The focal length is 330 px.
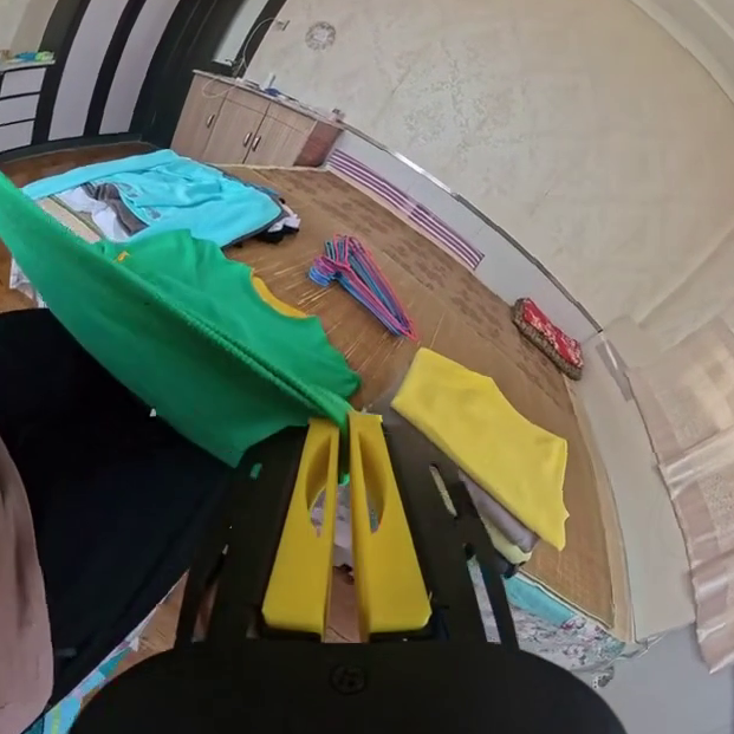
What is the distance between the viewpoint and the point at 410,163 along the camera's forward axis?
2.224 meters

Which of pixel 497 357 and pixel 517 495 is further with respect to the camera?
pixel 497 357

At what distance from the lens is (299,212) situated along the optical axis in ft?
4.478

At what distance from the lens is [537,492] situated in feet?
1.634

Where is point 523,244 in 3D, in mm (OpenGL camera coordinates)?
(1137, 928, -2239)

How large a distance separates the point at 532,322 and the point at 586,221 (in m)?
0.911

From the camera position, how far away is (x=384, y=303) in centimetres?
107.2

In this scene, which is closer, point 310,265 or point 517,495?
point 517,495

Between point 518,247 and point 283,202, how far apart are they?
173.8cm

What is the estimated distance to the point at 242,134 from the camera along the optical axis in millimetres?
2014

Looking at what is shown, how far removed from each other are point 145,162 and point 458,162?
2006 mm

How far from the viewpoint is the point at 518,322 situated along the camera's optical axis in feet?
6.779

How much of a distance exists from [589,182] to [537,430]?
227.5cm

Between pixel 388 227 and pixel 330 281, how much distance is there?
1.160 meters

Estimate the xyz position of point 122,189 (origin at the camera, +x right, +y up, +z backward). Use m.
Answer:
(-0.663, 0.527, -0.713)

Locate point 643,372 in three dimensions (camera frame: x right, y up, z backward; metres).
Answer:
(1.667, 0.035, -1.609)

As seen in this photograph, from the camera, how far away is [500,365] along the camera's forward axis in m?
1.414

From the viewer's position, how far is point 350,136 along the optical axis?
7.335ft

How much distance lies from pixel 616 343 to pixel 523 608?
2128 mm

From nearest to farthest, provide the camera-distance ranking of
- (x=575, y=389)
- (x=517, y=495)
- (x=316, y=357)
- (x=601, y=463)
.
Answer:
1. (x=517, y=495)
2. (x=316, y=357)
3. (x=601, y=463)
4. (x=575, y=389)

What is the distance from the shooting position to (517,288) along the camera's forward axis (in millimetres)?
2369

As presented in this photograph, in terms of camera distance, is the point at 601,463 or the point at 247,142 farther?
the point at 247,142

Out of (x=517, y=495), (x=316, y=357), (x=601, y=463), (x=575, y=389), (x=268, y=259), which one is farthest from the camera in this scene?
(x=575, y=389)
